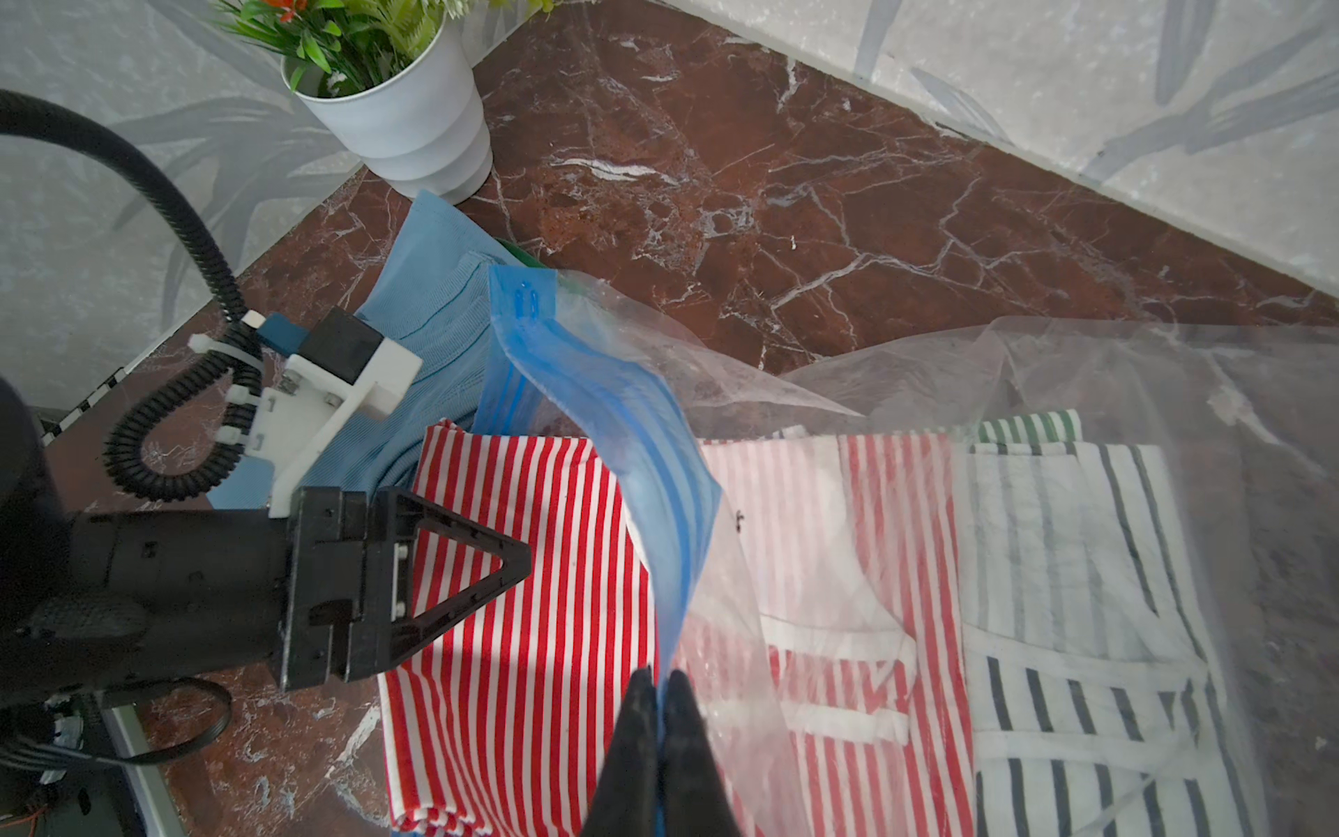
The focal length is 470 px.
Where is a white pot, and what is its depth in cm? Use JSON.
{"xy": [415, 129], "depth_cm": 35.5}
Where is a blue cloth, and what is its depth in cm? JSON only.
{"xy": [425, 306], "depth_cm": 37.7}
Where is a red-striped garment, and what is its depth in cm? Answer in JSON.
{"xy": [499, 710], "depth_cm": 24.3}
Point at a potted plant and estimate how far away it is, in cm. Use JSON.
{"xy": [379, 74], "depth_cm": 35.0}
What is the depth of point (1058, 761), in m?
0.224
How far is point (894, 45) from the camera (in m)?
0.403
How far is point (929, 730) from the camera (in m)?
0.233
